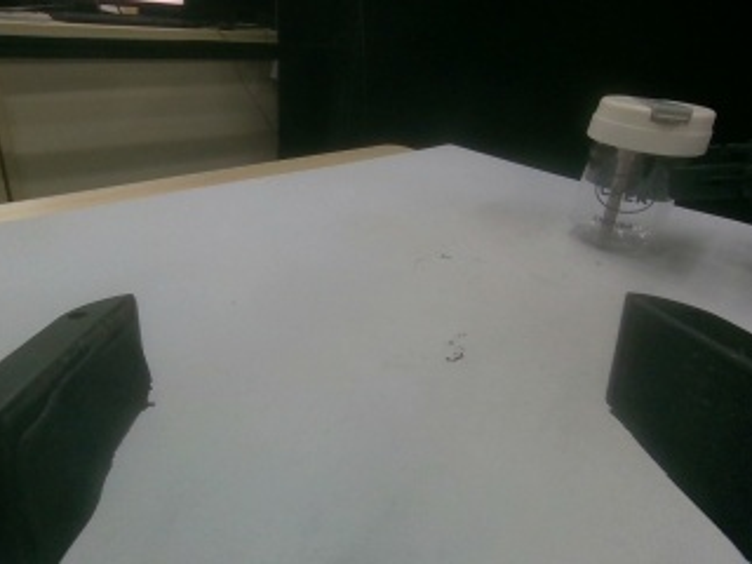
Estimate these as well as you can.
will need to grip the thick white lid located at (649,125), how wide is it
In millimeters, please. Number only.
37
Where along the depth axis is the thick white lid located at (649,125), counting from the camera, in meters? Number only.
0.366
